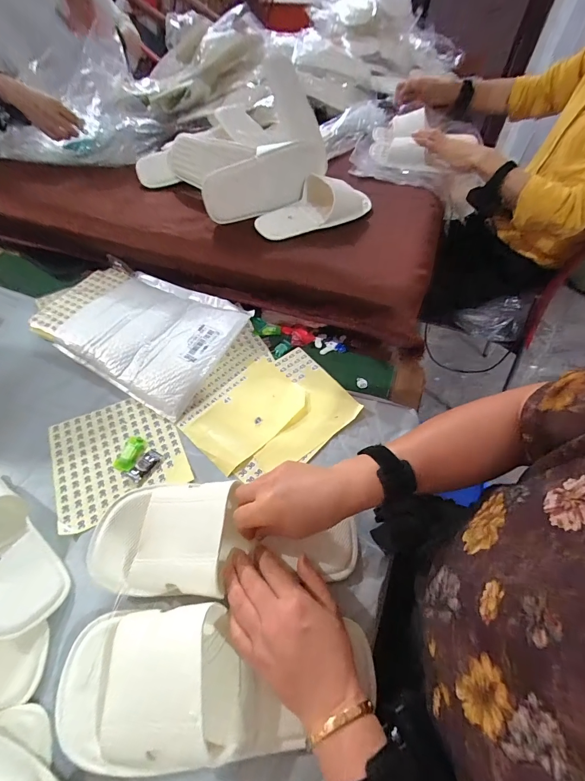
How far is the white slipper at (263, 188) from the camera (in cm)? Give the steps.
Opposite edges: (204, 206), (326, 159)
Real span across the line of sight ≈ 23.5 cm
Apparent span = √((326 - 204)² + (206 - 159)²) = 131 px
Focal length ≈ 340 px
Distance from the camera = focal length · real span / apparent span = 340 · 23.5 / 131 = 61.0 cm
